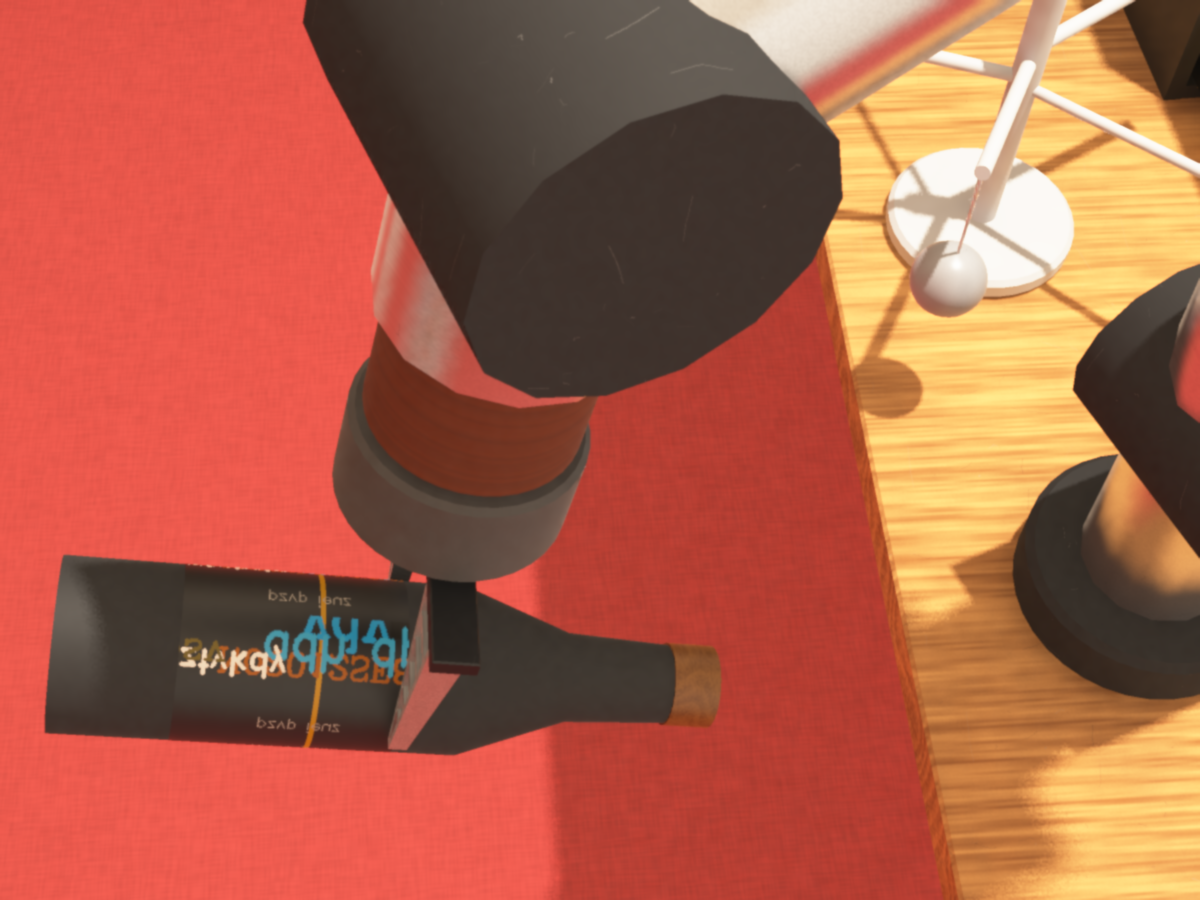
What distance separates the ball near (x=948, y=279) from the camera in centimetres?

Roughly 89 cm

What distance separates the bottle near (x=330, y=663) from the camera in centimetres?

Roughly 59 cm

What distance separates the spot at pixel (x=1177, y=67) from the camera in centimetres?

Roughly 110 cm

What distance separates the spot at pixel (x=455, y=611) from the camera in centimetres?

Roughly 52 cm

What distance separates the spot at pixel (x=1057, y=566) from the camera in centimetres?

Roughly 88 cm

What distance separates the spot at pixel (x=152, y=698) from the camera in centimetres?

Roughly 58 cm

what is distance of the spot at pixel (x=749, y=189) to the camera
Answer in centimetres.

Roughly 41 cm

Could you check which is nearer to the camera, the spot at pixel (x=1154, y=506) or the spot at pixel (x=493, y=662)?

The spot at pixel (x=493, y=662)

